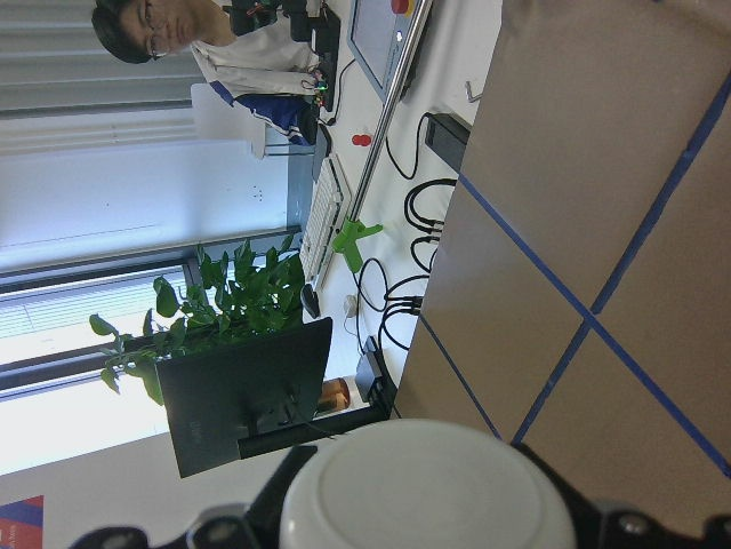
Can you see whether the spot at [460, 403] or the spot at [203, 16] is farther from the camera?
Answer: The spot at [203, 16] is further.
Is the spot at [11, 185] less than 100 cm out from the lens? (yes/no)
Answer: No
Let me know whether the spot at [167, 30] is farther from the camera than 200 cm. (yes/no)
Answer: No
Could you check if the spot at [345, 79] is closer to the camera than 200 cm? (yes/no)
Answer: Yes
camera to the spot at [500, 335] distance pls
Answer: The depth is 61.0 cm.
